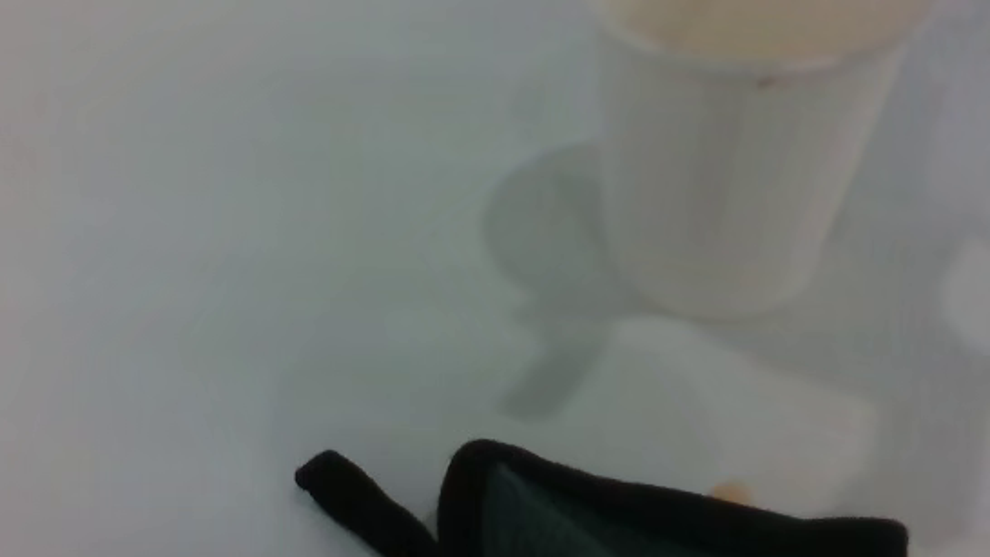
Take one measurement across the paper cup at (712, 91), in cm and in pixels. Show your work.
True span ≈ 6.7 cm
Endpoints: (594, 38), (859, 157)
Apparent span = √((859 - 594)² + (157 - 38)²) = 290 px
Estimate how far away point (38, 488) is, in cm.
26.2
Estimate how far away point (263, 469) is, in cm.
26.1
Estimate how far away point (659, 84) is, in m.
0.23
